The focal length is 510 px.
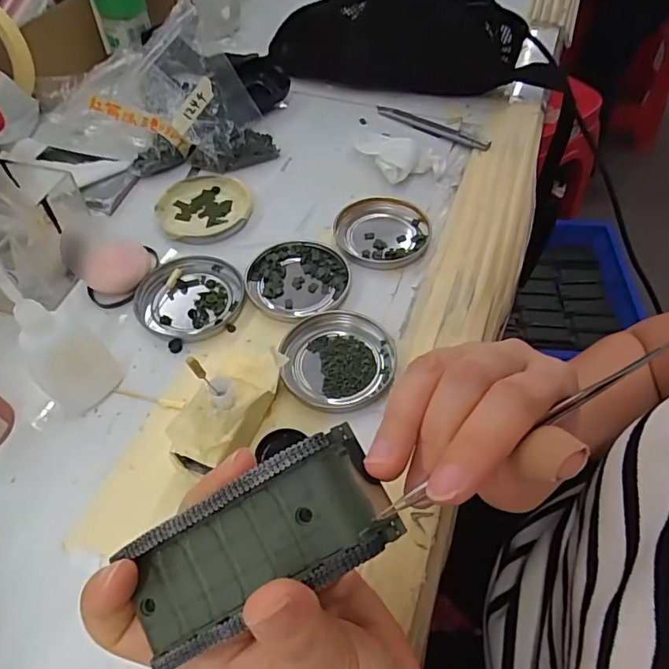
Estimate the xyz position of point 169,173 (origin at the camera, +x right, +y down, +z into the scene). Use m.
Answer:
(-0.152, -0.148, 0.484)

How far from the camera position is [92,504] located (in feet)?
0.991

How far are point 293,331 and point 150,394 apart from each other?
0.348 feet

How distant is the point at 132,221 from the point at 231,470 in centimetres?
33.4

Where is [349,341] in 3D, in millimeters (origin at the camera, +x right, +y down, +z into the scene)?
(11, 6, 368)

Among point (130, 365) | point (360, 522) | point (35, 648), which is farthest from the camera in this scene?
point (130, 365)

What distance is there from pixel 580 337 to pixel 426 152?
2.169ft

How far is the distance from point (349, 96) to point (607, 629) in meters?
0.542

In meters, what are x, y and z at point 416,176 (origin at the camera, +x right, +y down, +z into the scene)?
(0.077, -0.146, 0.479)

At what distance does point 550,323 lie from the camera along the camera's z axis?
1009 mm

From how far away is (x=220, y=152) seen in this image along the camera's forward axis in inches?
18.97

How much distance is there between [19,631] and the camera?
0.264 metres

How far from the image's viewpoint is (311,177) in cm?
48.5

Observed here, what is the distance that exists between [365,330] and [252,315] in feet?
0.276

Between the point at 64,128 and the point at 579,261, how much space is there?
0.999m

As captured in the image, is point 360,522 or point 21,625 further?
point 21,625

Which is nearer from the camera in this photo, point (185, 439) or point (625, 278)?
point (185, 439)

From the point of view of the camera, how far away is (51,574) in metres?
0.279

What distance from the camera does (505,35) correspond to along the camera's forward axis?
553 mm

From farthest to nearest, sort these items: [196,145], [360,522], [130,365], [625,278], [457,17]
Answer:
[625,278] → [457,17] → [196,145] → [130,365] → [360,522]

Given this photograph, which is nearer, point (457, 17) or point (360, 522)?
point (360, 522)

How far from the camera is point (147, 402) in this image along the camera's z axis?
0.341m

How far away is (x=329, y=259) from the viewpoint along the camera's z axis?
415 mm
